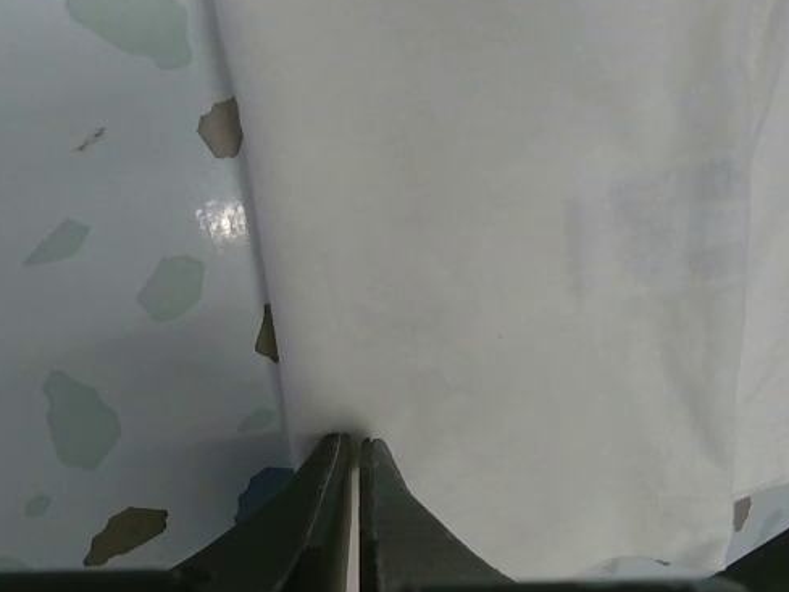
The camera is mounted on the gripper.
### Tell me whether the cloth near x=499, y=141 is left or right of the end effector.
The answer is right.

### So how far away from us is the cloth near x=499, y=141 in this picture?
Maybe 14.0 centimeters.

